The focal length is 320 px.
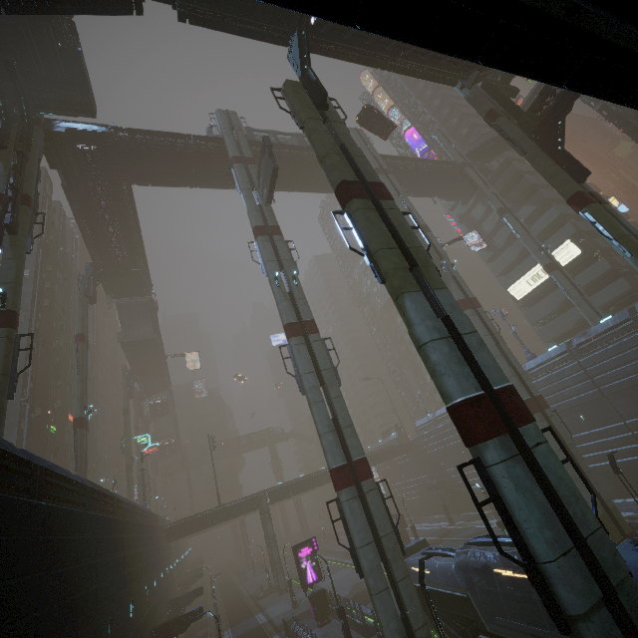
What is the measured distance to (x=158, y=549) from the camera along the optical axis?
32.4 meters

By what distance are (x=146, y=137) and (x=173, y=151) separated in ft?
8.02

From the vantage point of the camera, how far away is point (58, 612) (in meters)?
9.95

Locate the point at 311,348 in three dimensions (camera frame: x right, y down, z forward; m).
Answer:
(-0.47, 1.85, 20.08)

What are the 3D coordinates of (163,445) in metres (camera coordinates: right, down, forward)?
(-36.93, 30.04, 76.00)

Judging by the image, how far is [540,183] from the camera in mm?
44375

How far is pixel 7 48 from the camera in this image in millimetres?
21562

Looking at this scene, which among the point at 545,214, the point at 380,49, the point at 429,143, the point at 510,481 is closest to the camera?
the point at 510,481

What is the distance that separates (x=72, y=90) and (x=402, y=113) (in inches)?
2116

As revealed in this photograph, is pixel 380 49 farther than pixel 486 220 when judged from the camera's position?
No

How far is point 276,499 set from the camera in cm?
4566

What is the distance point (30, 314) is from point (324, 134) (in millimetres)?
39244

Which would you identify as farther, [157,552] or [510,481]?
[157,552]

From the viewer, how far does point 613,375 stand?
28453 mm

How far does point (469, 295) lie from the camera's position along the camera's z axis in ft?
91.0

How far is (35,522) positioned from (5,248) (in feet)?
53.4

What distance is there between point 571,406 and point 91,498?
131ft

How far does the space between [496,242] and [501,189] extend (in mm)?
7665

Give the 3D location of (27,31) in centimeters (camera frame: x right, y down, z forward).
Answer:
(-1940, -1913, 2122)

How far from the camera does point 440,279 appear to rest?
10.9 m

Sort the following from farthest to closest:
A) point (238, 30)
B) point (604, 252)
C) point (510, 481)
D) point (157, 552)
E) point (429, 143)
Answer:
point (429, 143), point (604, 252), point (157, 552), point (238, 30), point (510, 481)

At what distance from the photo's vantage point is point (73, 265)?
53.0 metres
